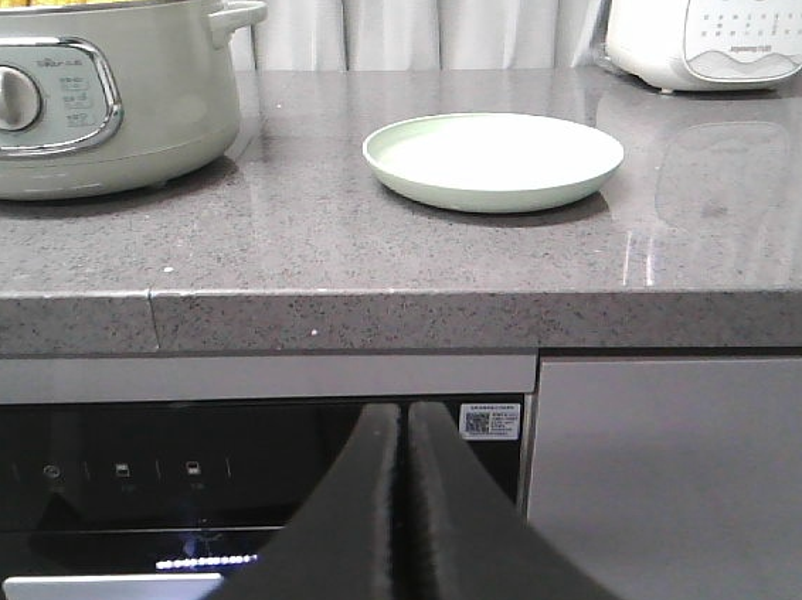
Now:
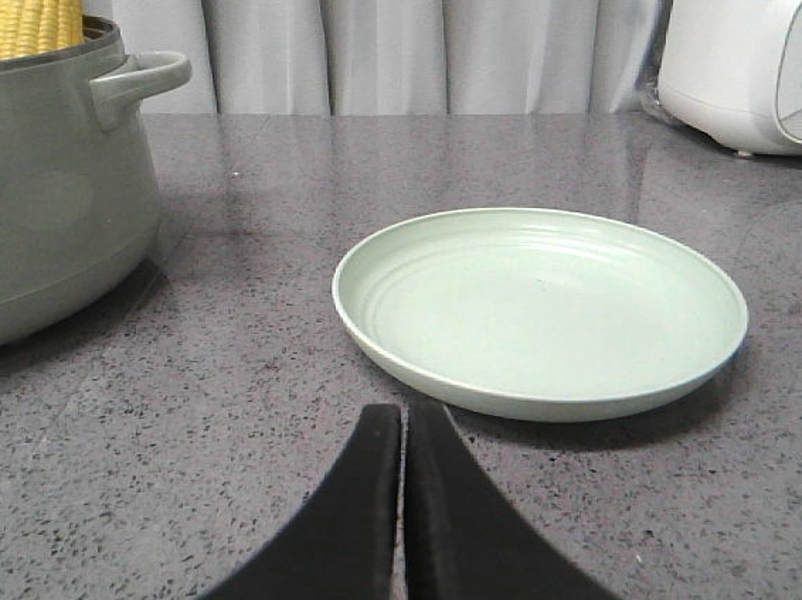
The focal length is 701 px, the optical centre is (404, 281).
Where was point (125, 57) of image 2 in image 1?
[222, 5]
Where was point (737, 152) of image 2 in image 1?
[661, 90]
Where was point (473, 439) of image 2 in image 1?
[452, 224]
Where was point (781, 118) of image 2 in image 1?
[688, 59]
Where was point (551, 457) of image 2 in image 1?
[497, 230]
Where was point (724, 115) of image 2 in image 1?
[649, 60]
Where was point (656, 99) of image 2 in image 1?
[606, 55]
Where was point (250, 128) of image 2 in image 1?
[283, 79]
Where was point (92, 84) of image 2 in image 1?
[209, 17]
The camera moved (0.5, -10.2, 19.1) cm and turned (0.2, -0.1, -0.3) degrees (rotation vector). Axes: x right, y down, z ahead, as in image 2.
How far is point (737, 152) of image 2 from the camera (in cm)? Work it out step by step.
Same point in image 1: (661, 90)
Lens distortion: small
Corrected for the turn = (661, 90) rotated by (-0.2, 0.1, 0.3) degrees = (663, 94)
Disparity in x = 663 - 737 = -74 px
Pixels from centre = 663 - 404 = 259 px
Depth = (focal length × move right - pixels from centre × move ahead) / disparity = (701 × 0.5 - 259 × 19.1) / (-74) = (350.5 - 4946.9) / (-74) = -4596.4 / (-74) = 62.1 cm
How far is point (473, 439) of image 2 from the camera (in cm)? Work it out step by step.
Same point in image 1: (452, 224)
Lens distortion: small
Corrected for the turn = (452, 224) rotated by (-0.2, 0.1, 0.3) degrees = (454, 227)
Disparity in y = 227 - 439 = -212 px
Pixels from centre = 227 - 281 = -54 px
Depth = (focal length × move down - pixels from centre × move ahead) / disparity = (701 × (-10.2) - (-54) × 19.1) / (-212) = (-7150.2 - (-1031.4)) / (-212) = -6118.8 / (-212) = 28.9 cm
